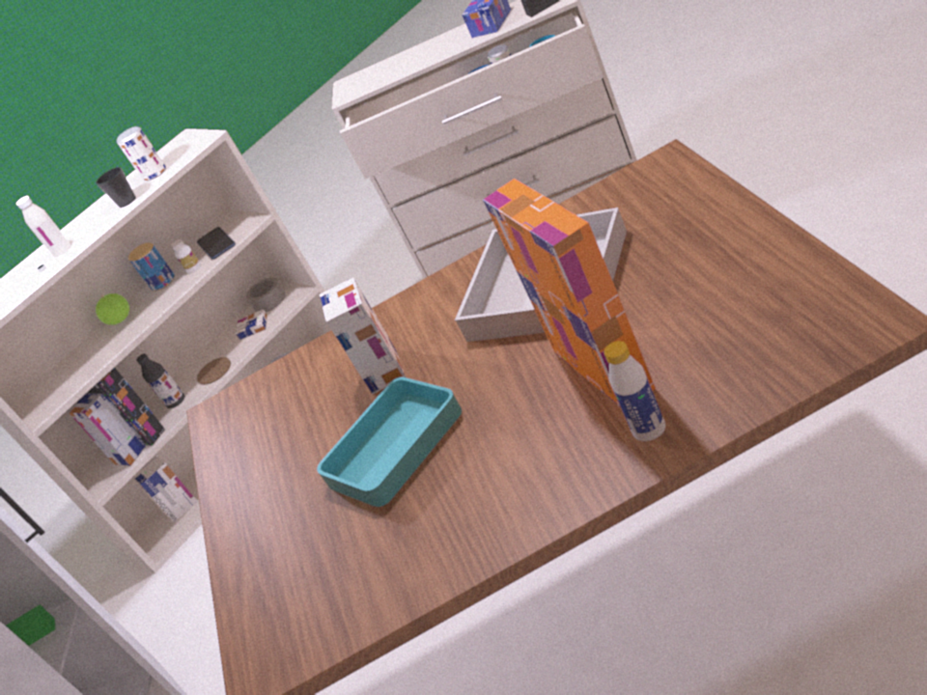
- Would you say the bottle @ (x=633, y=393) sits under 2 feet away from the camera?
1. Yes 2. No
- 2.
- I'd like the distance from the camera to the box @ (x=361, y=335).
1. 8.3 feet 2. 2.3 feet 3. 5.4 feet 4. 3.6 feet
- 3.
- Distance of the tray @ (x=389, y=440) from the lens?
1. 5.3 feet 2. 3.7 feet 3. 7.6 feet
- 1.
- Could you work out the distance between the point at (x=562, y=421) and the bottle @ (x=633, y=393)?
1. 1.0 feet 2. 1.6 feet 3. 0.6 feet
- 3.
- Between the box @ (x=361, y=335) and the tray @ (x=389, y=440), what's the distance?
1. 0.3 feet 2. 0.6 feet
- 2.
